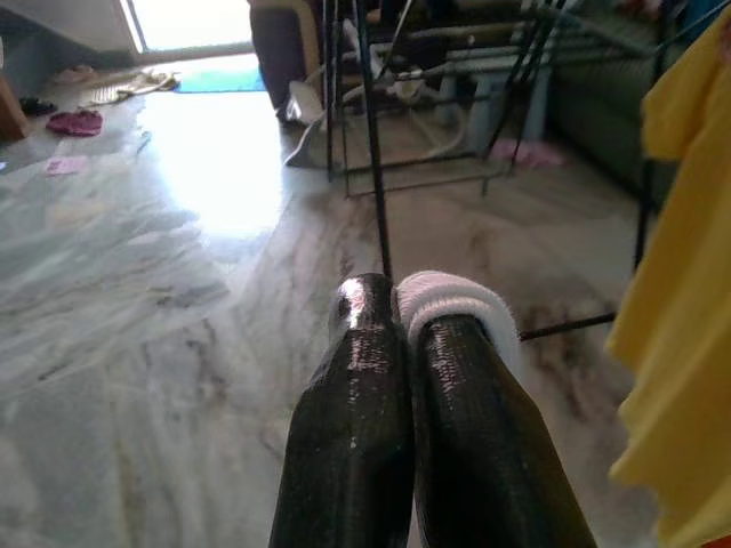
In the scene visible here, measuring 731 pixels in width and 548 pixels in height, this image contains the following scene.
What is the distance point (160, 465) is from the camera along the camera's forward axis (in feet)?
2.73

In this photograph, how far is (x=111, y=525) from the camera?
0.76 metres

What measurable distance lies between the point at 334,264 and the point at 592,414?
686 millimetres

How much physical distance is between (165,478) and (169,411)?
13.5 cm

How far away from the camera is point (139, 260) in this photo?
4.072 ft

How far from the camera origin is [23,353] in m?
1.01

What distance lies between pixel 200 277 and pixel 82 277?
0.31 meters

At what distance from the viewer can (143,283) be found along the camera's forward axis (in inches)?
46.17

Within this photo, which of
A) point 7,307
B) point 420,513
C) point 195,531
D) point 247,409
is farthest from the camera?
point 7,307

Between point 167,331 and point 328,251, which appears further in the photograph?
point 328,251

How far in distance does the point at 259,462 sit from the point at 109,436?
0.30 meters

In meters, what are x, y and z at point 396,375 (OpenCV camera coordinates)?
(0.004, 0.014, 0.063)

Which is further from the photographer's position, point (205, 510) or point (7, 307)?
point (7, 307)

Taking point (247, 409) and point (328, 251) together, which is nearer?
point (247, 409)

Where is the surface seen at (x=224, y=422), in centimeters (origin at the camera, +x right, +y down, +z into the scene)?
(-27.6, 28.8, 88.7)

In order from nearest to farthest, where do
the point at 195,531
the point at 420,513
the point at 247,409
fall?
1. the point at 420,513
2. the point at 195,531
3. the point at 247,409

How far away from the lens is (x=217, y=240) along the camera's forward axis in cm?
130.0

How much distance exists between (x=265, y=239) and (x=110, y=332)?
0.45 metres

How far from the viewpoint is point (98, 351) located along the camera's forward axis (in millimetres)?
1016

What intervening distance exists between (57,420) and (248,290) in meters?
0.47

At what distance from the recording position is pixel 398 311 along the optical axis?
0.08 m

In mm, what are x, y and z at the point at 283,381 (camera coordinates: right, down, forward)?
(-174, 225, 954)

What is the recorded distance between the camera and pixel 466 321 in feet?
0.24
